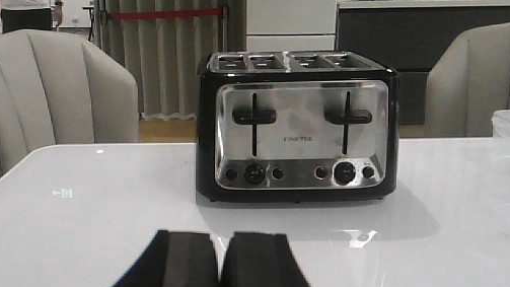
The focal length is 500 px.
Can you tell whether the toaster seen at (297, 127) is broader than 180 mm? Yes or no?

Yes

